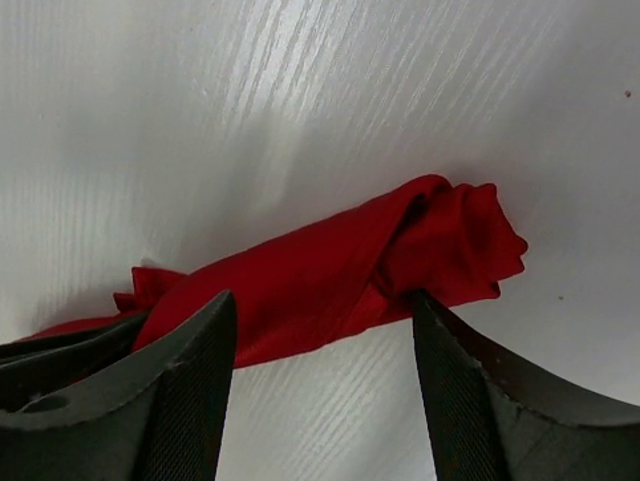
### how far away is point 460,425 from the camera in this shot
approximately 95 mm

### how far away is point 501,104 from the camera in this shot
approximately 130 mm

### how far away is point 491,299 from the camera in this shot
approximately 161 mm

